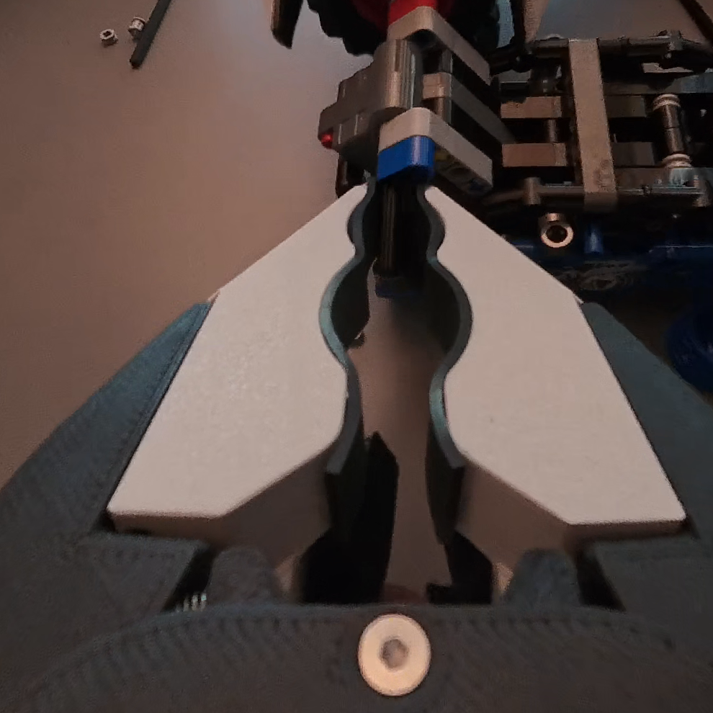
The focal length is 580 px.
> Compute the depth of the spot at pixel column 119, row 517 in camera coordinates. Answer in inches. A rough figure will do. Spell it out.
Three inches
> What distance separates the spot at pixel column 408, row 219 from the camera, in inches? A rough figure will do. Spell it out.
Five inches
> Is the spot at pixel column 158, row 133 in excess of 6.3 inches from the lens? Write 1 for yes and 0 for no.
1
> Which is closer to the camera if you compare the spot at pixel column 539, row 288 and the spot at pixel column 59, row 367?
The spot at pixel column 539, row 288
